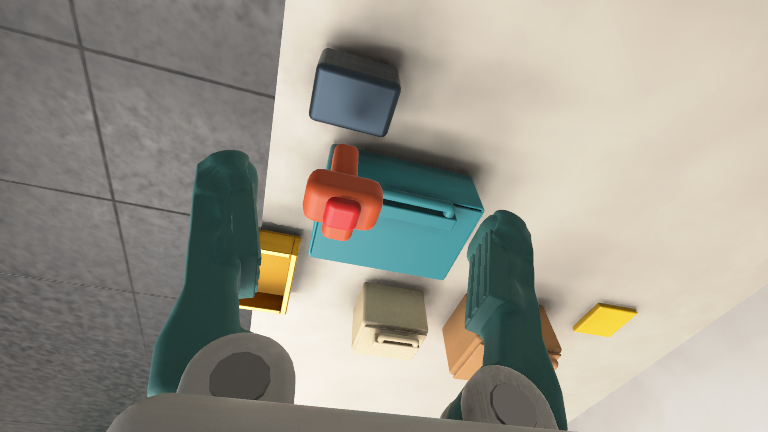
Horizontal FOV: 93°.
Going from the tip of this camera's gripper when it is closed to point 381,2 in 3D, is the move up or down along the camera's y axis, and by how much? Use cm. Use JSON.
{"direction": "up", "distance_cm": 17.1}

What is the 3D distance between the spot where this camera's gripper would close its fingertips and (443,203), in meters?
0.211

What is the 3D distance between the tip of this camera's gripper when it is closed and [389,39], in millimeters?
245

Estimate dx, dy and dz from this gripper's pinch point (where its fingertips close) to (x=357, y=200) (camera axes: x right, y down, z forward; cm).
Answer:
(-1.1, -0.6, 8.0)

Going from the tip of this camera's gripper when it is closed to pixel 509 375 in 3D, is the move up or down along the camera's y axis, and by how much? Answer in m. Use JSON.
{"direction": "down", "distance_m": 0.036}

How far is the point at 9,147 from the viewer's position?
1317 mm

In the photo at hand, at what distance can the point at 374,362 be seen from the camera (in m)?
0.658

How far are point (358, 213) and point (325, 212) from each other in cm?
1.8

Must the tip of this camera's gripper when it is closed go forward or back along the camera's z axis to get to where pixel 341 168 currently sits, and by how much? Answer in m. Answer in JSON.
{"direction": "forward", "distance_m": 0.121}

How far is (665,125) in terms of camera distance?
0.376m

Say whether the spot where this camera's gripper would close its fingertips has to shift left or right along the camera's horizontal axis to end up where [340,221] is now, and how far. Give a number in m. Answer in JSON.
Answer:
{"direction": "left", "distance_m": 0.020}

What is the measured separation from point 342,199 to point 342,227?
0.017 meters

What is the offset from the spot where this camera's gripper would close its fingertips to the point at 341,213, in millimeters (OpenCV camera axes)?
(-19, 1, 77)

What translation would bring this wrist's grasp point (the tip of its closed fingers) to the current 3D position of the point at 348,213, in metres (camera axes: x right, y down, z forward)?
(-0.015, 0.001, 0.077)

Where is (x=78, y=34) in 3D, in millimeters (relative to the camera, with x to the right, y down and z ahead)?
(-909, -540, 1091)

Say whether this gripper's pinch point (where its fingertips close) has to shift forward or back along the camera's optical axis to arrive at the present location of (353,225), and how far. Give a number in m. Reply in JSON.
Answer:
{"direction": "forward", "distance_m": 0.083}

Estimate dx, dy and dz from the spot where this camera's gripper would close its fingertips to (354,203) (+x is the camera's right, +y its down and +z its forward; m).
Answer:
(-0.012, -0.004, 0.078)

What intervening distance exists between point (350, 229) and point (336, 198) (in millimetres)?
20

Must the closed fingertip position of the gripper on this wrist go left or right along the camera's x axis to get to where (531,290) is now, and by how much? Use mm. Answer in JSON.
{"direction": "right", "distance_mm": 45}

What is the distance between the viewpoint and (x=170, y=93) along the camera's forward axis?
1.210 m
